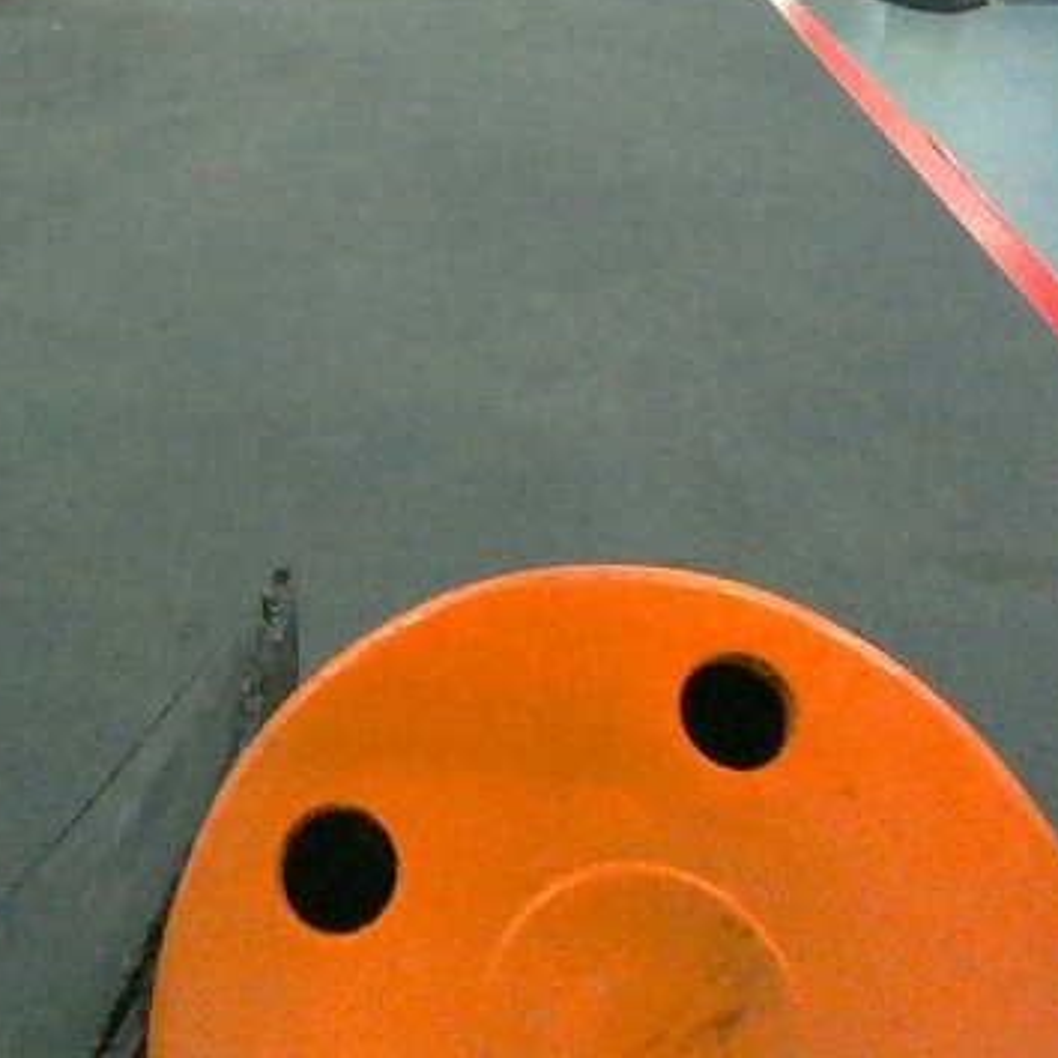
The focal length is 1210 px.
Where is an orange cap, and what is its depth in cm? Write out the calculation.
Pixel: (635, 832)
Edge pixels: (213, 811), (1038, 811)
Span in pixels = 1038 - 213 = 825 px
Physical span: about 4.9 cm
Depth = focal length * physical span / span in pixels = 1210 * 4.9 / 825 = 7.2 cm
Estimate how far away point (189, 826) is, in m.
0.07
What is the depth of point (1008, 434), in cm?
52.7
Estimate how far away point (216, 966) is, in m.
0.07
